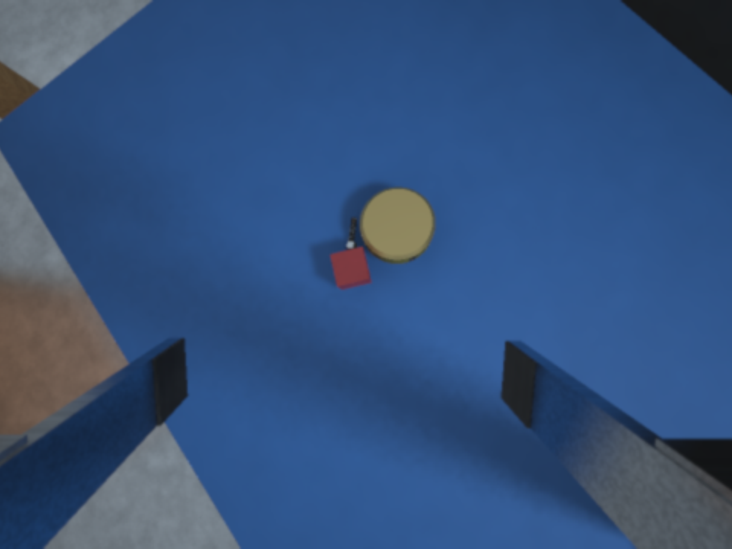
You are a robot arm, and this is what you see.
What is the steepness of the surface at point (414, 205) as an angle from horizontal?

1°

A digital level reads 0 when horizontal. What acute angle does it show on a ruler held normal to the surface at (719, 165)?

90°

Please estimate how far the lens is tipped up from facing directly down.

9°

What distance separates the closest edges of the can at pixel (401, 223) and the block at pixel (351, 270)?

0.6cm

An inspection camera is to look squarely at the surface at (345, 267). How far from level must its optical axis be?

90°

